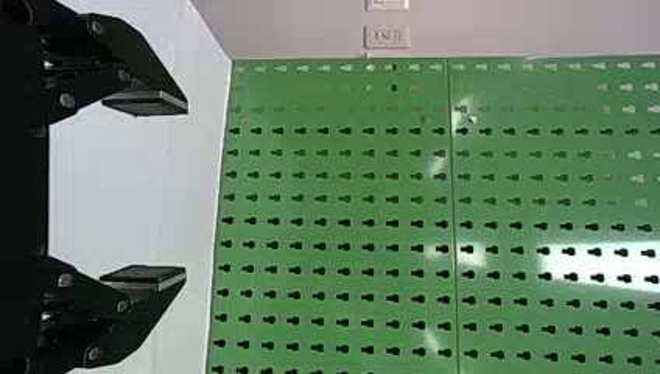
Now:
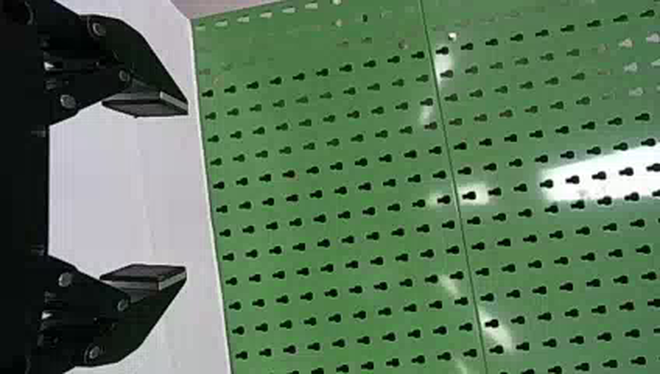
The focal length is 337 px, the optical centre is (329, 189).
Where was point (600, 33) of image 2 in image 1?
[611, 141]
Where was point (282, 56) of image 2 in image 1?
[311, 109]
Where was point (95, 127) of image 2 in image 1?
[129, 158]
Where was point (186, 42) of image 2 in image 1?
[223, 81]
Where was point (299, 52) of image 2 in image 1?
[327, 108]
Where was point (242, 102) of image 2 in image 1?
[265, 144]
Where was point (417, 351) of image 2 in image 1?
out of view
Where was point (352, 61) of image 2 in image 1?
[376, 125]
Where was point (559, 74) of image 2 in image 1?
[569, 172]
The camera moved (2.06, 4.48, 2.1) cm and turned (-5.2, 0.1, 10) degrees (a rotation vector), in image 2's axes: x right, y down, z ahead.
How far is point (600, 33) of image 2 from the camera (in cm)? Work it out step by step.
Same point in image 1: (611, 141)
Lens distortion: small
With the camera's turn undone = (611, 141) rotated by (5.2, -0.1, -10) degrees = (601, 60)
Shift in y = 60 - 33 = 27 px
Pixels from centre = 60 - 189 = -129 px
Depth = (focal length * move down - pixels from centre * move ahead) / shift = (337 * 4.48 - (-129) * 2.1) / 27 = (1509.76 - (-270.9)) / 27 = 1780.66 / 27 = 66.0 cm
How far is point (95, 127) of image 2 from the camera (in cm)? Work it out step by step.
Same point in image 1: (129, 158)
Lens distortion: small
With the camera's turn undone = (129, 158) rotated by (5.2, -0.1, -10) degrees = (122, 163)
Shift in y = 163 - 127 = 36 px
Pixels from centre = 163 - 189 = -26 px
Depth = (focal length * move down - pixels from centre * move ahead) / shift = (337 * 4.48 - (-26) * 2.1) / 36 = (1509.76 - (-54.6)) / 36 = 1564.36 / 36 = 43.5 cm
